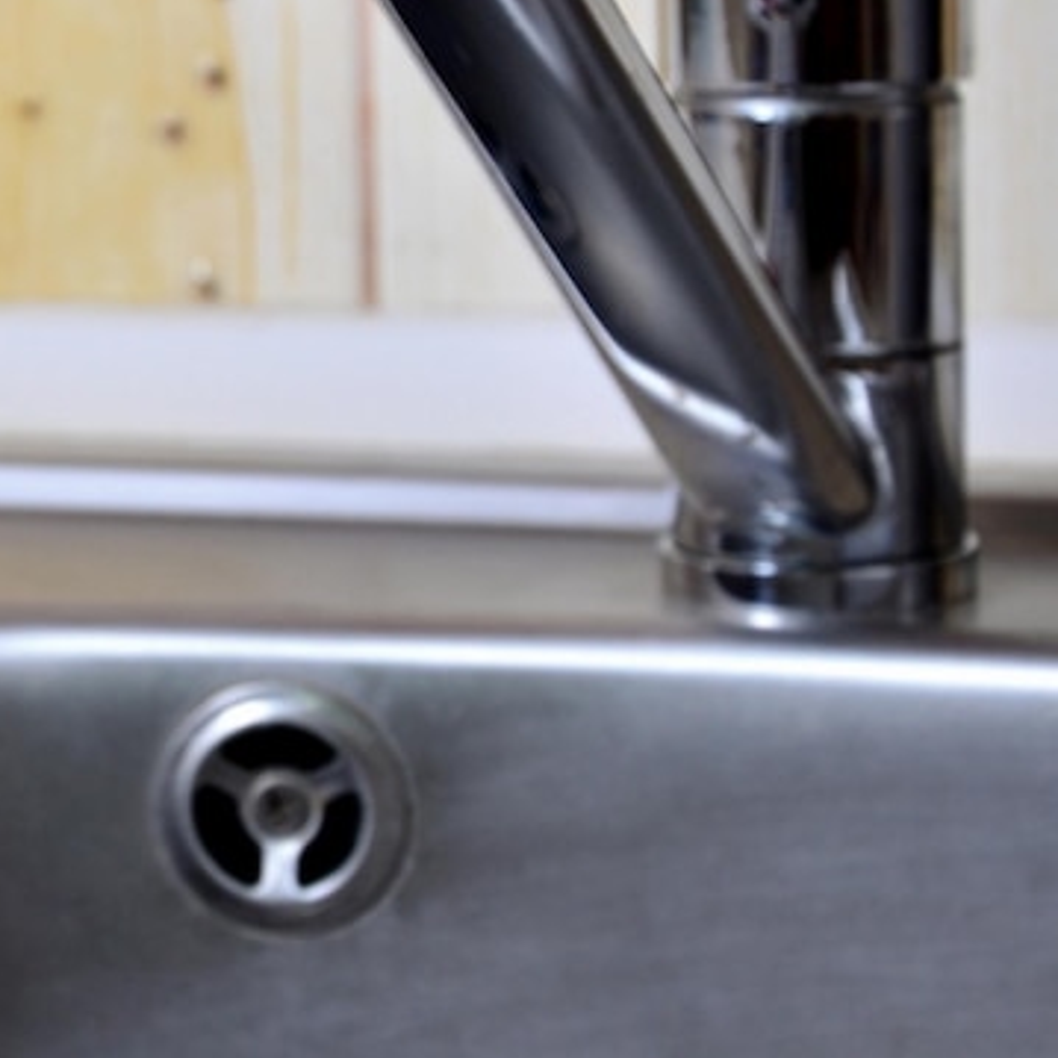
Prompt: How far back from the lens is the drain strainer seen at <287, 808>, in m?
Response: 0.670m.

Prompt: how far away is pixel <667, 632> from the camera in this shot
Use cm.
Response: 66.2cm.

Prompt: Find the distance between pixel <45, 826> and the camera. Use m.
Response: 0.677m.

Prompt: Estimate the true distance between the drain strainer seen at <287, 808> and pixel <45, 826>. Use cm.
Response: 4.2cm.

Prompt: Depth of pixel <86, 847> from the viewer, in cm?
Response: 67.5cm.

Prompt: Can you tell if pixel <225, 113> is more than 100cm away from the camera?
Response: No.

